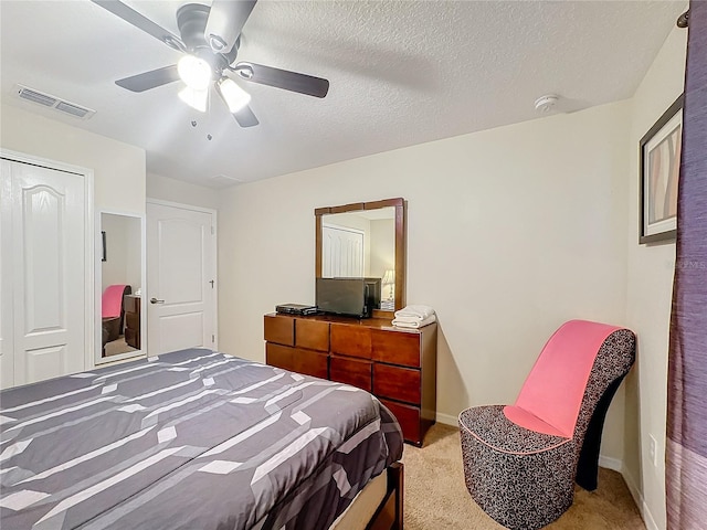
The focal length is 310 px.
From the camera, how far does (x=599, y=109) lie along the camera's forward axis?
2062 millimetres

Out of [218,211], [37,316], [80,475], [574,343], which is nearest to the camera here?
[80,475]

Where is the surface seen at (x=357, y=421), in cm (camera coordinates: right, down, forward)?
(2, 65, 129)

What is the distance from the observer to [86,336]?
2.52 m

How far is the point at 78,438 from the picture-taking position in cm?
108

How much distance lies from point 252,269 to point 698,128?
12.6 ft

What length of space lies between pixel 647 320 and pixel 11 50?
356cm

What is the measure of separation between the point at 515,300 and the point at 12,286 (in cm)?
361

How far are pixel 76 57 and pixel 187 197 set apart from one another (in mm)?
2379

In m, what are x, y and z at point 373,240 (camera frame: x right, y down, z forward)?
(0.19, -0.24, 2.94)

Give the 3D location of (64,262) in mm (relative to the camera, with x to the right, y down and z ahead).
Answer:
(-2240, -21, 2396)

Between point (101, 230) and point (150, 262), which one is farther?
point (150, 262)

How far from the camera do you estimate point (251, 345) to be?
3.90 metres

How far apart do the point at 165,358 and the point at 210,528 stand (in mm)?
1586

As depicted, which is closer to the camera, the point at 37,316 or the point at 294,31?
the point at 294,31

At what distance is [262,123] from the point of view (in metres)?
2.33

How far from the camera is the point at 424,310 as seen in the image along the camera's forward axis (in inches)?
101

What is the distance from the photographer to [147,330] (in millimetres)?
3340

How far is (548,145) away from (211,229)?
12.7ft

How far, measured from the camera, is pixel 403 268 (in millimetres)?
2812

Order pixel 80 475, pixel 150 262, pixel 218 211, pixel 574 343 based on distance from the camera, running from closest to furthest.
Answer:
pixel 80 475, pixel 574 343, pixel 150 262, pixel 218 211

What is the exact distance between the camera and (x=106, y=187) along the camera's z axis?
2.64 m

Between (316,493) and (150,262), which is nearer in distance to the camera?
(316,493)
